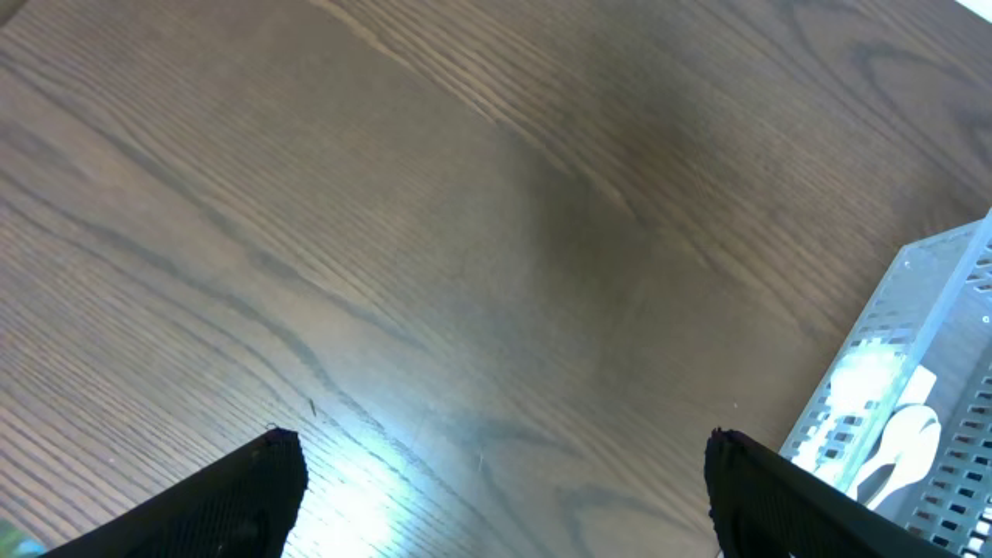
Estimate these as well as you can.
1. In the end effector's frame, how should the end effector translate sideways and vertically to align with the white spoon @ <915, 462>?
It's 31.7 cm right and 22.0 cm down in the gripper's frame.
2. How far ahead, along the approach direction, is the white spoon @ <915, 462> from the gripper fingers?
Close to 20.9 cm.
